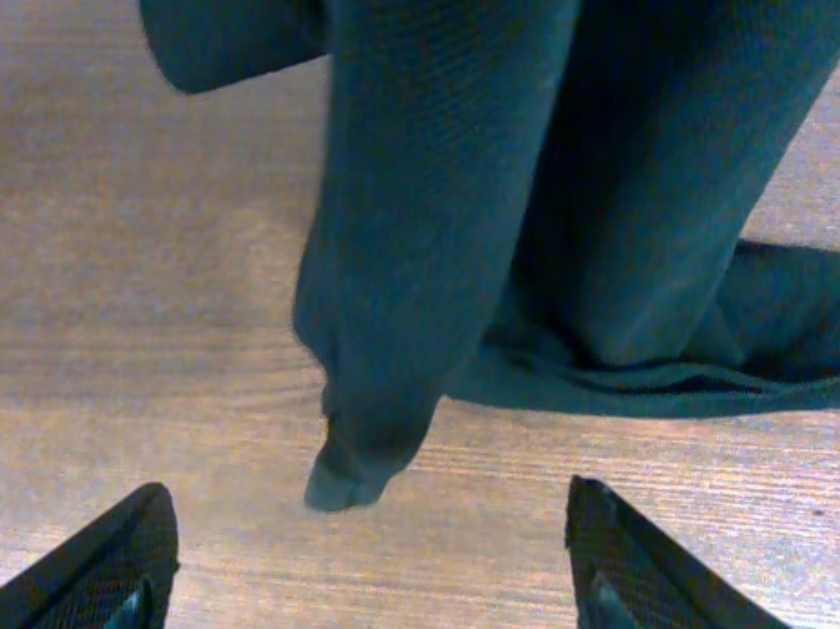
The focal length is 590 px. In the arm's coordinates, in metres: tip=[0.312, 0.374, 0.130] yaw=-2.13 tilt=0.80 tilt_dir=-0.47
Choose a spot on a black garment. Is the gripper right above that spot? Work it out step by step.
Black garment: at (732, 321)
Where the gripper would land: (384, 522)
Error right in the image ≈ 0.141 m
Error up in the image ≈ 0.076 m
Image right, in the arm's axes = (cos(yaw), sin(yaw)) = (cos(-2.13), sin(-2.13)) = (-0.531, -0.848)
Image up, in the arm's axes = (-sin(yaw), cos(yaw)) = (0.848, -0.531)
Move = error right · image right + error up · image up = 0.141 · (-0.531, -0.848) + 0.076 · (0.848, -0.531) = (-0.010, -0.160) m
New position = tip + move = (0.312, 0.374) + (-0.010, -0.160) = (0.302, 0.214) m
Length of the move = √((-0.010)² + (-0.160)²) = 0.160 m
Lined up (within 0.02 m)? 0.160 ≥ 0.02, so no
